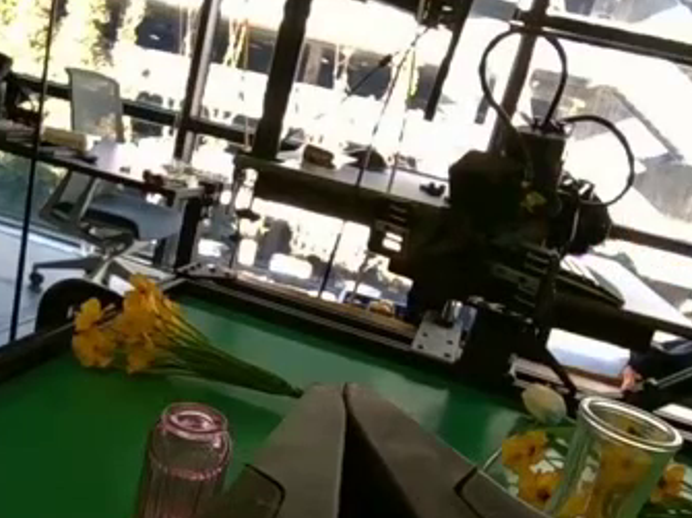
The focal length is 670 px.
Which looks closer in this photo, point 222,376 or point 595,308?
point 222,376

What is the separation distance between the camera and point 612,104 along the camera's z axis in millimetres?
3534

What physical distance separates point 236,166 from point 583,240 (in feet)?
2.192

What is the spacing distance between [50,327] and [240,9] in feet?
10.761

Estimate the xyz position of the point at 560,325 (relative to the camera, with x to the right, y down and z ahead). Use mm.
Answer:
(330, 104, 1073)

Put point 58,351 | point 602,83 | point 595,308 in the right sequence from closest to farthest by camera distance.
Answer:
point 58,351 < point 595,308 < point 602,83

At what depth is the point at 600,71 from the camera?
11.540 feet

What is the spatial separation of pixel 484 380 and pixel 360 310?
0.192 m

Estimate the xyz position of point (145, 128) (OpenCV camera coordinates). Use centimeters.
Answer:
(-111.8, -72.1, 366.3)

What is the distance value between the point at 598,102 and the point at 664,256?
86.0 centimetres

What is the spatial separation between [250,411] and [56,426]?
0.161m

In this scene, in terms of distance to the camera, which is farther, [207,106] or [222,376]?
[207,106]

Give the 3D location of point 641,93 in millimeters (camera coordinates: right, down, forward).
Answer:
(1439, -807, 3500)

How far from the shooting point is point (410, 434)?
8.5 centimetres

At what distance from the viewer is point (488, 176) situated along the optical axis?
593mm

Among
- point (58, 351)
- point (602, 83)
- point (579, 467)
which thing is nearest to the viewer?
point (579, 467)

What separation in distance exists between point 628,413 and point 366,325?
0.502m

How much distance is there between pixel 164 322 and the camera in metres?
0.568

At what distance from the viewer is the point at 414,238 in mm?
645

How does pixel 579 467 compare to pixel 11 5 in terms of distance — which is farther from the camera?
pixel 11 5

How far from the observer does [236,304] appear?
802mm

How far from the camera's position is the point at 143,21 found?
3.586 m

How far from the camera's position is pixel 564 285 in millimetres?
1089
